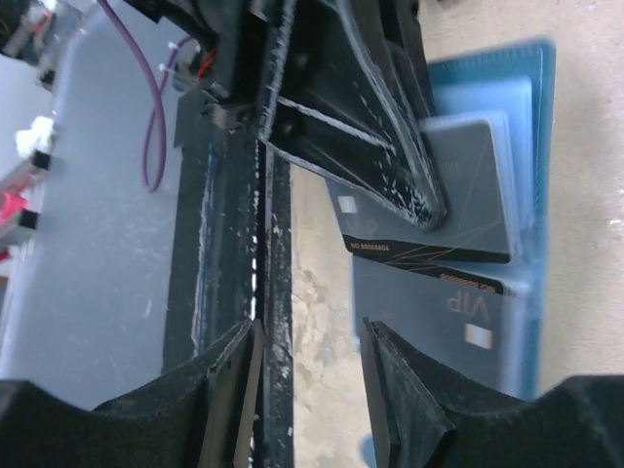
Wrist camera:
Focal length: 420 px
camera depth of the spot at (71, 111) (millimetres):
744
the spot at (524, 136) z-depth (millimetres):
140
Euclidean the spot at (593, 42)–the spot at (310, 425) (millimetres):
270
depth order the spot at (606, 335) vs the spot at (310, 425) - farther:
spot at (310, 425)
